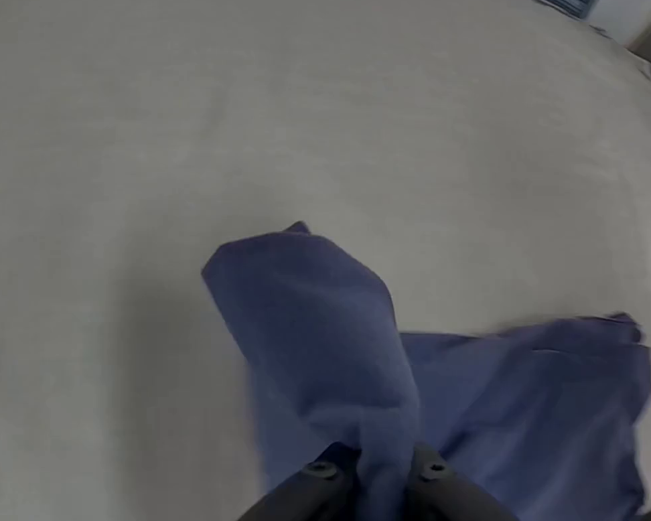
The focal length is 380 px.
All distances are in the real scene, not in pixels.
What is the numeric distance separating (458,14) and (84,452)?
754mm

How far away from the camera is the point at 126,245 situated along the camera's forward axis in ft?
0.798

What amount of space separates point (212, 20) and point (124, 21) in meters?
0.105

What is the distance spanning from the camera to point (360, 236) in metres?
0.291

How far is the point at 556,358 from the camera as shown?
0.268 meters

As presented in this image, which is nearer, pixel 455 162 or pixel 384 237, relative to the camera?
pixel 384 237

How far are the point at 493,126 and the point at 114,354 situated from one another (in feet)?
1.441

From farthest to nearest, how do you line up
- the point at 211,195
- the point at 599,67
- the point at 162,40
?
the point at 599,67 > the point at 162,40 > the point at 211,195

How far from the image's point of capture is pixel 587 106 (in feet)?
1.712

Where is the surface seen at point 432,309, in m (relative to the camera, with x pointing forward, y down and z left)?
(0.280, 0.037, -0.081)

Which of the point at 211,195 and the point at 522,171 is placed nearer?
the point at 211,195

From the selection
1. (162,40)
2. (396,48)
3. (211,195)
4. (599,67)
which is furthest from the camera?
(599,67)

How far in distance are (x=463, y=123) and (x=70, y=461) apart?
463 mm

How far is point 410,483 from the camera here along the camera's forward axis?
79 mm

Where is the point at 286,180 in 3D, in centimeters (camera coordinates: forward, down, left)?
(29.7, -6.3, 3.2)

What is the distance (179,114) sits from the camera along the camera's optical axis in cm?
30.1

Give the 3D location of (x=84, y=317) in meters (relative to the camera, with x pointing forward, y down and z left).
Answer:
(0.216, 0.034, 0.158)

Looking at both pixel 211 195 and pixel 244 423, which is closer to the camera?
pixel 244 423

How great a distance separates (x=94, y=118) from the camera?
11.09 inches

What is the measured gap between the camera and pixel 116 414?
7.75 inches

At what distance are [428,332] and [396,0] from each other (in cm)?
53.2

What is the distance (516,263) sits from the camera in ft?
1.054

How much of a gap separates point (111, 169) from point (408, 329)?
0.847 ft
